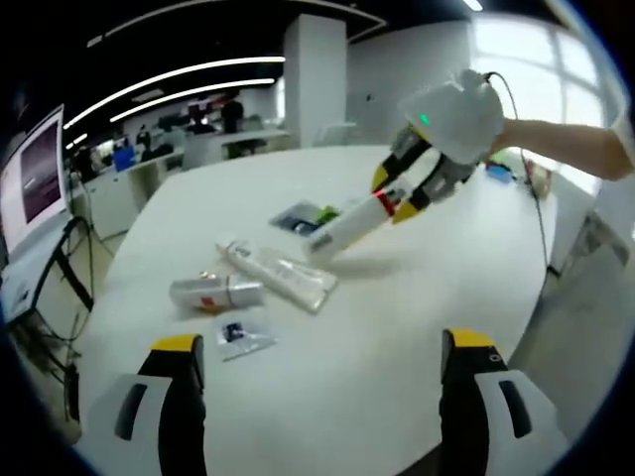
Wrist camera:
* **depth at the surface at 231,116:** 3.00 m.
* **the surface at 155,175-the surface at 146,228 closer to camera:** The surface at 146,228.
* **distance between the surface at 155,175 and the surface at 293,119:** 1.99 m.
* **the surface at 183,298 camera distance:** 0.21 m.
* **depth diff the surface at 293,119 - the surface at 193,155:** 0.99 m.
